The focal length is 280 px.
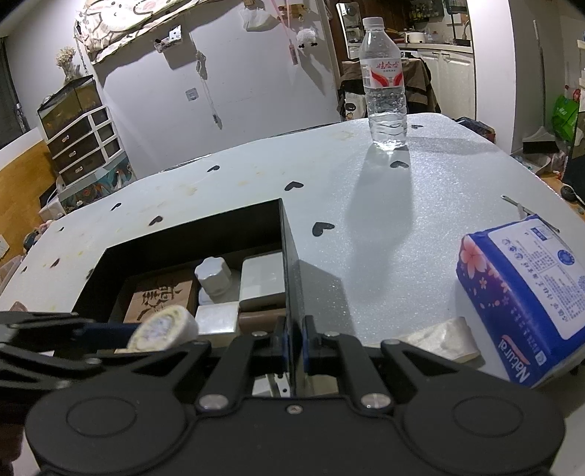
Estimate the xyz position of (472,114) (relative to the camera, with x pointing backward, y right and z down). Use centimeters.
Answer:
(-149.9, 125.4, -89.0)

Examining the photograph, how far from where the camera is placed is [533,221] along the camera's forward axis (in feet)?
0.50

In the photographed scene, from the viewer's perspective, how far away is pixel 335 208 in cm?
31.2

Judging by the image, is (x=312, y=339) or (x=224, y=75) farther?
(x=224, y=75)

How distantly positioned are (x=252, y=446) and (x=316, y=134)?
1.820 ft

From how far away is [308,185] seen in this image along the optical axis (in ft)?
1.21

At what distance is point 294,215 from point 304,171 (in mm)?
117

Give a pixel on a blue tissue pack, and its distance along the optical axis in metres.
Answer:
(525, 296), 0.115 metres

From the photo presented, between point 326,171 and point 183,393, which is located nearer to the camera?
point 183,393

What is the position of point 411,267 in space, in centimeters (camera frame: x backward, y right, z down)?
(-22.0, 10.2, 2.5)

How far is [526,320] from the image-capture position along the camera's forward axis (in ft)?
0.35

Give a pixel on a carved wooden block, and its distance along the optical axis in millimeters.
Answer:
[161, 299], 228 millimeters

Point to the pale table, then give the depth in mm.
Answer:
[383, 218], 279 mm

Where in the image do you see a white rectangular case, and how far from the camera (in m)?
(262,280), 0.209 m

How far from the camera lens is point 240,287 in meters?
0.21

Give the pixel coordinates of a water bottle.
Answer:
[383, 85]

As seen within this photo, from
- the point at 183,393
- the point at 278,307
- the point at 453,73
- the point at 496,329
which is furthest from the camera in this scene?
the point at 453,73

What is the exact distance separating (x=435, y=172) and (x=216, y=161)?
421mm

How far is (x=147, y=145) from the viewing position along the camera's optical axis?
1221 mm

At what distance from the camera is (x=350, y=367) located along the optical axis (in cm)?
6.9

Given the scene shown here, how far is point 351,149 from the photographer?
439mm

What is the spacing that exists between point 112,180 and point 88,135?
0.853 ft

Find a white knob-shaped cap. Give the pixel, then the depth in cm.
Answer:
[213,274], 21.5 cm
